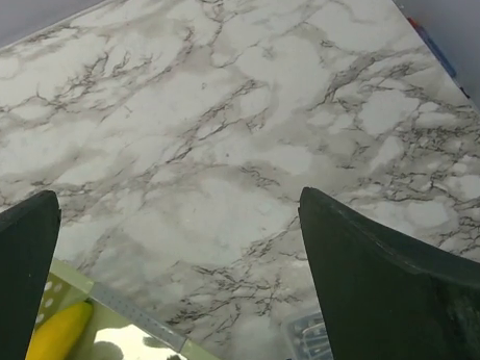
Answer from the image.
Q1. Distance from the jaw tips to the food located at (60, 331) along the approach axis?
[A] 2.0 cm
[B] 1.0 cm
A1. A

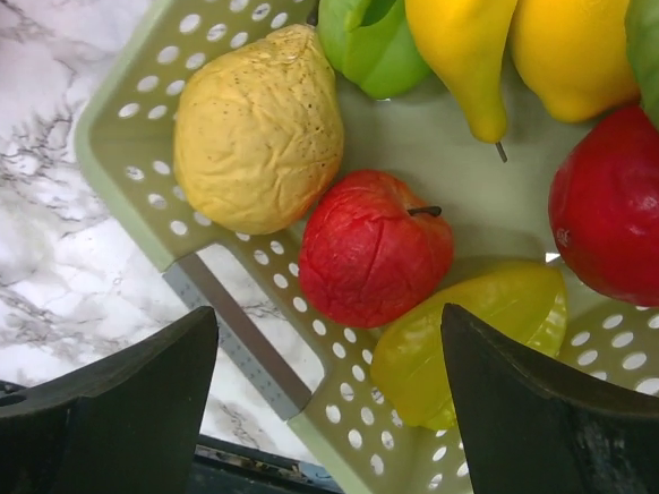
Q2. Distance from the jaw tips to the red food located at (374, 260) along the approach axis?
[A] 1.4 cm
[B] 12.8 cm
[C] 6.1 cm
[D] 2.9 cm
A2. D

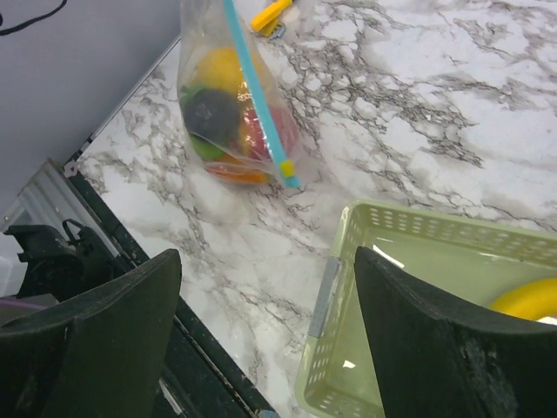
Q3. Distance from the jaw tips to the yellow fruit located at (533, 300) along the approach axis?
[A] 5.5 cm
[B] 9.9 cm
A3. A

